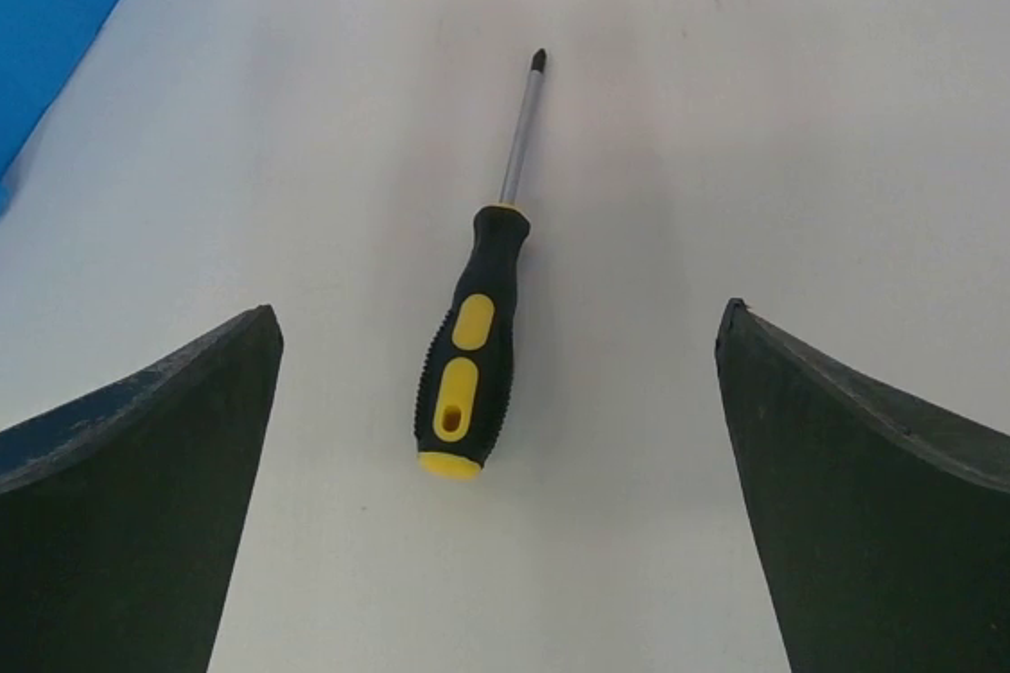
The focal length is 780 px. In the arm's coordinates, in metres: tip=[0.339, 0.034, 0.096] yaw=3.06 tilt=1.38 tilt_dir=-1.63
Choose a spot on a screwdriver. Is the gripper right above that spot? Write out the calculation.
Screwdriver: at (467, 367)
Going straight down, the gripper lands at: (530, 439)
Offset right in the picture: about -0.015 m
Offset up in the picture: about 0.014 m
Picture right, in the arm's axes = (cos(yaw), sin(yaw)) = (cos(3.06), sin(3.06)) = (-0.997, 0.082)
Picture up, in the arm's axes = (-sin(yaw), cos(yaw)) = (-0.082, -0.997)
Move = offset right * picture right + offset up * picture up = -0.015 * (-0.997, 0.082) + 0.014 * (-0.082, -0.997) = (0.014, -0.015) m
New position = tip + move = (0.339, 0.034) + (0.014, -0.015) = (0.353, 0.019) m
Length of the move = sqrt(0.014^2 + (-0.015)^2) = 0.021 m
Lined up (within 0.02 m)? 0.021 >= 0.02, so no
